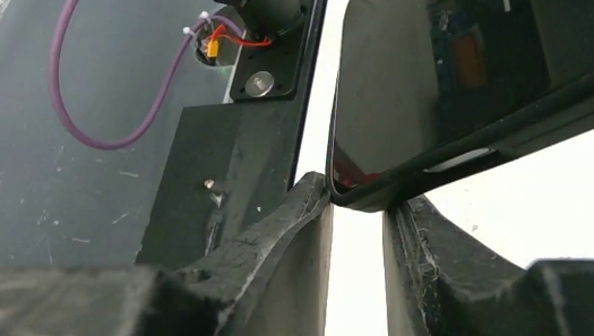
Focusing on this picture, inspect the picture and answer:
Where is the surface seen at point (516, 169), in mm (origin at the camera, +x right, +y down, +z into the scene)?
(167, 1, 356)

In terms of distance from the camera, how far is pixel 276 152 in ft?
1.484

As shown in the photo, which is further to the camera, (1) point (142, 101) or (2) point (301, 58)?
(1) point (142, 101)

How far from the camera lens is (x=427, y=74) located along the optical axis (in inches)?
4.03

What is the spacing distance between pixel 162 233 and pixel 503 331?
44.7 cm

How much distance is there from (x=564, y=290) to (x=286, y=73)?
1.525 feet

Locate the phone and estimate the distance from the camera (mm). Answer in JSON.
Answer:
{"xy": [400, 72], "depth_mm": 114}

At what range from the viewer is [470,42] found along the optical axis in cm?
9.0

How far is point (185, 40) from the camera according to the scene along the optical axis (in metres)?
0.564

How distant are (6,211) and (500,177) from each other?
50.5cm

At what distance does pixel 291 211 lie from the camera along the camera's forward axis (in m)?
0.114

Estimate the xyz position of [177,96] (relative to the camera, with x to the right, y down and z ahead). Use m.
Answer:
(-0.125, -0.076, 0.538)

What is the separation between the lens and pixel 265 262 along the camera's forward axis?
0.085m

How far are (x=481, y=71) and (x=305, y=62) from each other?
412 millimetres

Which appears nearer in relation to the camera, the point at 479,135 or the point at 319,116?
the point at 479,135

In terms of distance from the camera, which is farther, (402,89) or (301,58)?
(301,58)

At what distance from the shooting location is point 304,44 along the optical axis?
494mm

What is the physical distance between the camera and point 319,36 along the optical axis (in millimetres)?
504
